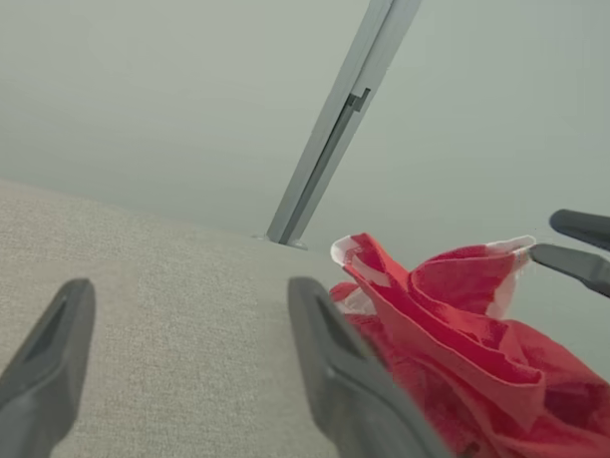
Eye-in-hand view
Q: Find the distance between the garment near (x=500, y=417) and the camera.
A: about 25.8 centimetres
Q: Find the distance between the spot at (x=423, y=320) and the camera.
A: about 27.0 centimetres
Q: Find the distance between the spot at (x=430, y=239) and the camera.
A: about 91.1 centimetres
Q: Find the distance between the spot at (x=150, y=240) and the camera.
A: about 37.2 centimetres
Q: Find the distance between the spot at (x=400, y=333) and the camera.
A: about 27.4 centimetres
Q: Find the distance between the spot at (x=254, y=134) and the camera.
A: about 71.1 centimetres
